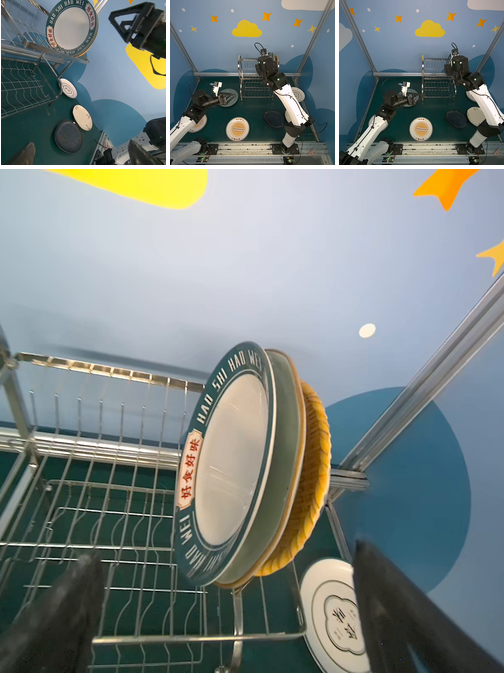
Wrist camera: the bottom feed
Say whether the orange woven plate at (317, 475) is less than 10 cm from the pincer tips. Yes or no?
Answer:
No.
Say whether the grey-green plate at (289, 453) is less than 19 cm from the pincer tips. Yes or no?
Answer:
Yes.
